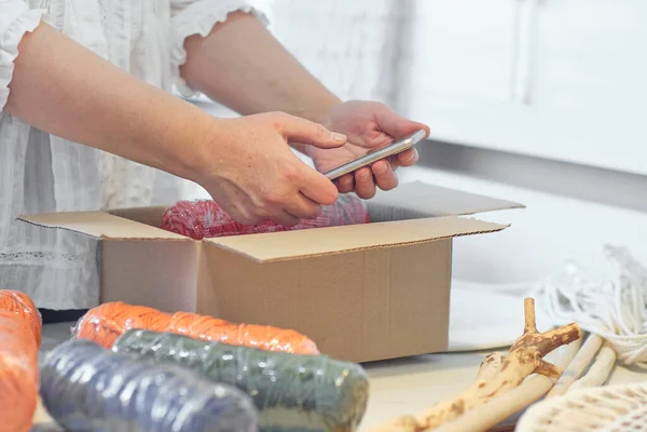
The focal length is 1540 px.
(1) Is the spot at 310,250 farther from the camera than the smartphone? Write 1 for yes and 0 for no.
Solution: 0
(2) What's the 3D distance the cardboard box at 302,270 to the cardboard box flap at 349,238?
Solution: 0.2 ft
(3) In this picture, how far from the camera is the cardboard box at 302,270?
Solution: 4.7 ft
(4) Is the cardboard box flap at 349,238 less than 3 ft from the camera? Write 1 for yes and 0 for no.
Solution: 0
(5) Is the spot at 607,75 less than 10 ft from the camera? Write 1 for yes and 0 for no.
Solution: 1
